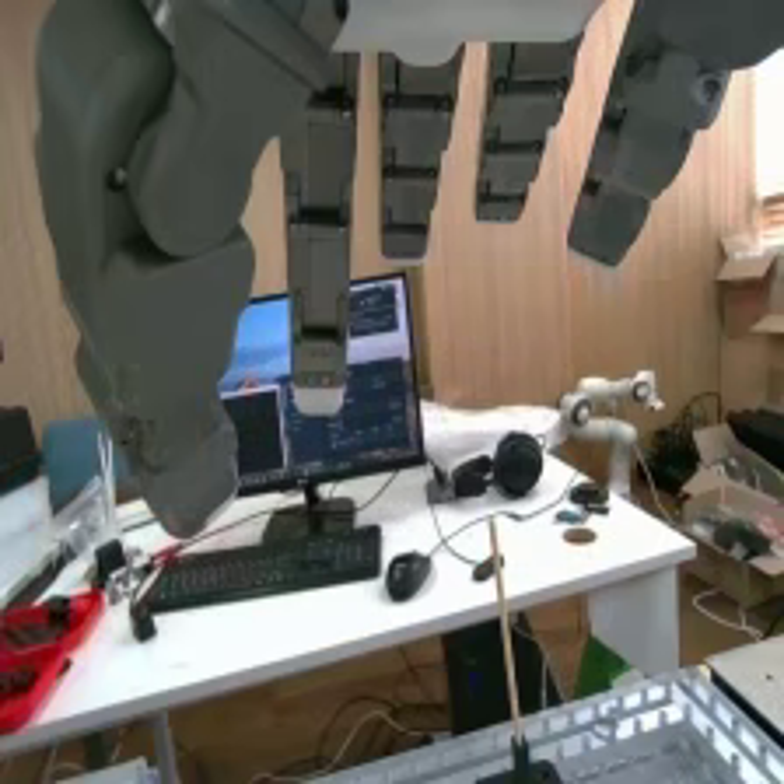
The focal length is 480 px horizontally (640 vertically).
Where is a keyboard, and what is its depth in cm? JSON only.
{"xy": [355, 558], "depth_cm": 87.6}
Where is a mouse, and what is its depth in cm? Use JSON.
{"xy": [407, 575], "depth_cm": 77.0}
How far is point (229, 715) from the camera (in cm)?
172.5
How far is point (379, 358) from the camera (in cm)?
103.0
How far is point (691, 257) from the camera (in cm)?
288.7
